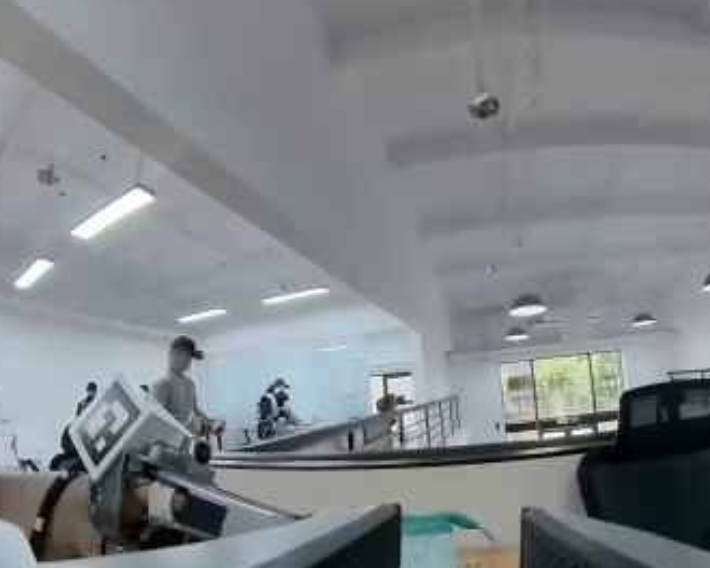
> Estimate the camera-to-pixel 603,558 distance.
Around 4 centimetres
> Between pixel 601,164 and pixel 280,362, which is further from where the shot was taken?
Pixel 280,362
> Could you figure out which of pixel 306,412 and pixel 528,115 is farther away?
Pixel 306,412
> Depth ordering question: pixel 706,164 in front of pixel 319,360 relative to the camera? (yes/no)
Yes
